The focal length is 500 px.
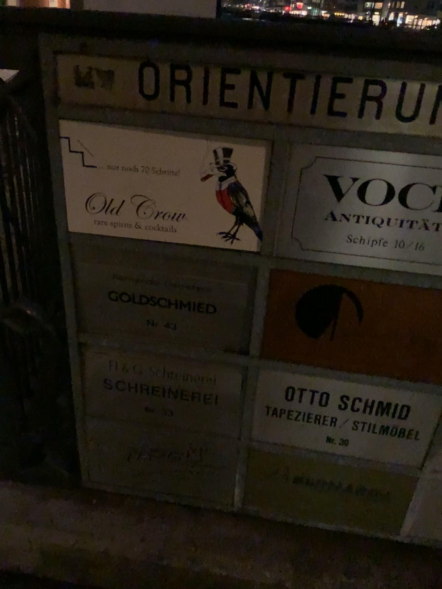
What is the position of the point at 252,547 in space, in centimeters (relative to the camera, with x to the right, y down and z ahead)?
(7, 56, 110)

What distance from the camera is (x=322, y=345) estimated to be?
87 centimetres

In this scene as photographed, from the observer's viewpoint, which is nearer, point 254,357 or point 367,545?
point 254,357

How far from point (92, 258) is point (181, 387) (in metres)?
0.31

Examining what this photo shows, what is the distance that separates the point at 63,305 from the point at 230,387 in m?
0.35

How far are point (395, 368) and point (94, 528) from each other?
2.47ft

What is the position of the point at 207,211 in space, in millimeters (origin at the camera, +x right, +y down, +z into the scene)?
(-22, -132, 790)

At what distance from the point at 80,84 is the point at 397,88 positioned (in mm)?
446

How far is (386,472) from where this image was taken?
38.7 inches

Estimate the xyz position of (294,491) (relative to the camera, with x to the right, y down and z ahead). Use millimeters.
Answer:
(154, 413, 1049)

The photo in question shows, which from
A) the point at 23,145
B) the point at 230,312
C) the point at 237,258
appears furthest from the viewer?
the point at 23,145

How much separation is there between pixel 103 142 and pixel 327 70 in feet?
1.12

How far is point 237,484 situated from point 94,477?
0.33 m

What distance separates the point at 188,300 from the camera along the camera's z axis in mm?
884

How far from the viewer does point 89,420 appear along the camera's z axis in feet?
3.46

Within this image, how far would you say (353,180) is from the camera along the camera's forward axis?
2.37 ft

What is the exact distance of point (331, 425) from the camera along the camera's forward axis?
3.12 feet

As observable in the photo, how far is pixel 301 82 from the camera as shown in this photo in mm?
673

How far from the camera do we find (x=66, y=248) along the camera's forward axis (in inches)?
33.6

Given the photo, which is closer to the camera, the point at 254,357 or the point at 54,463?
the point at 254,357

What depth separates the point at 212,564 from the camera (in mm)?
1077

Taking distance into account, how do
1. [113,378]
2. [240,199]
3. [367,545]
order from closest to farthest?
[240,199], [113,378], [367,545]

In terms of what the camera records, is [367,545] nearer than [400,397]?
No
